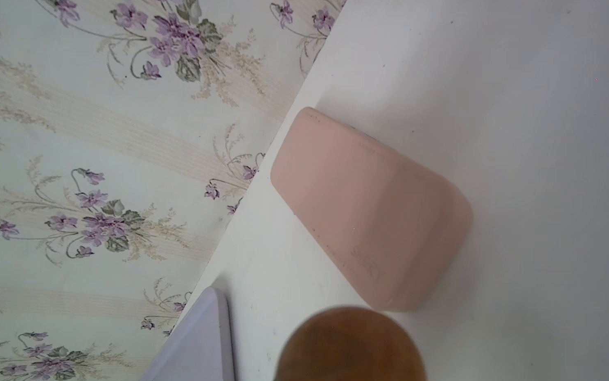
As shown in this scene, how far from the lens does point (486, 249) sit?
4.69 inches

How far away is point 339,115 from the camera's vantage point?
0.779 feet

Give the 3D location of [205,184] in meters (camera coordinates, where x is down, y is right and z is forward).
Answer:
(-0.006, -0.121, 0.368)

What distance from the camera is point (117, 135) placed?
0.32 meters

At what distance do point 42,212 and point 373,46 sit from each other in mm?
370

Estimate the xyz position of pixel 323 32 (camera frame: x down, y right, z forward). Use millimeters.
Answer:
(-168, 24, 324)

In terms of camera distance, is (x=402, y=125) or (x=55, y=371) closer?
(x=402, y=125)

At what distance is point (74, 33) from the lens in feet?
0.88

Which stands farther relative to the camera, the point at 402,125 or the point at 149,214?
the point at 149,214

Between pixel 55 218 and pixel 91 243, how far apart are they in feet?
0.14

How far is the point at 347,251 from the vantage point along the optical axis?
150 mm

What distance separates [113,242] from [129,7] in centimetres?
24.5

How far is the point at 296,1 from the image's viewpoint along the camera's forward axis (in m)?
0.30

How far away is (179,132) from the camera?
331mm

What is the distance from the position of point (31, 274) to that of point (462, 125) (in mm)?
468

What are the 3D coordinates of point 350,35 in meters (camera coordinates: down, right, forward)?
(-0.134, 0.045, 0.260)

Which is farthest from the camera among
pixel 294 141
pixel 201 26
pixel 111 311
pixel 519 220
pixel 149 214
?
pixel 111 311

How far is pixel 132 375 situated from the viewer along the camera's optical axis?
19.03 inches

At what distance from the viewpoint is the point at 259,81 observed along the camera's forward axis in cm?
33.0

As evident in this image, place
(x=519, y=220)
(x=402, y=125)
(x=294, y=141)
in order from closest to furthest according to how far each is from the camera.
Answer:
(x=519, y=220) < (x=402, y=125) < (x=294, y=141)

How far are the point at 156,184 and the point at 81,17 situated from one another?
6.09 inches

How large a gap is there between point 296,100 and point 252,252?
160 millimetres

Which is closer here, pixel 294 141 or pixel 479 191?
pixel 479 191
